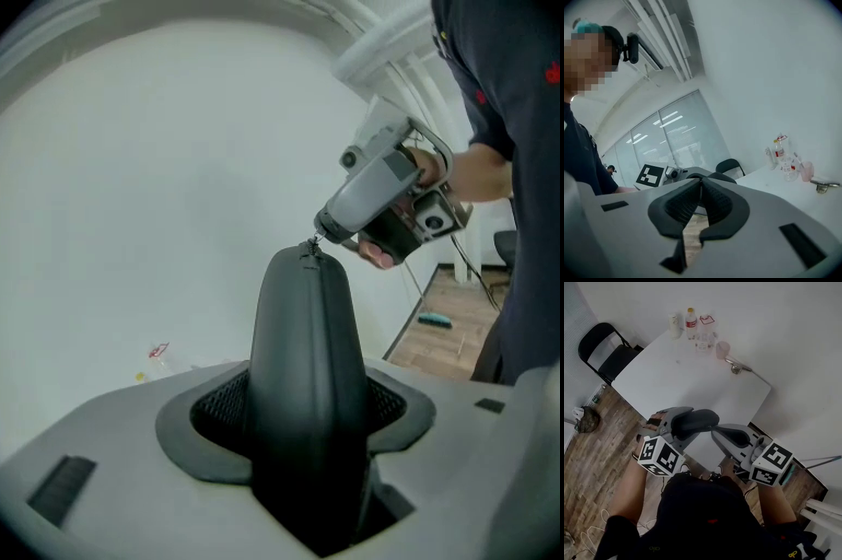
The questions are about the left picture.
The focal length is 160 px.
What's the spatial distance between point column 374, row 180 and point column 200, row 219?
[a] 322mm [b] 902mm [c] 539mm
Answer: c
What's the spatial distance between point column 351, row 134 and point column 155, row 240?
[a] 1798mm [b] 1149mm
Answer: b
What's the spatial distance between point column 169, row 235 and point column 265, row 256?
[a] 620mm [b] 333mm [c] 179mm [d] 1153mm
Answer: b
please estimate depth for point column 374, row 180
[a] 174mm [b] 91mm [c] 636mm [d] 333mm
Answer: b
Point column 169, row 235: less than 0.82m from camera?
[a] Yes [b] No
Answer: a
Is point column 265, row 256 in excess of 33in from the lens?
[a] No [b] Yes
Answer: a
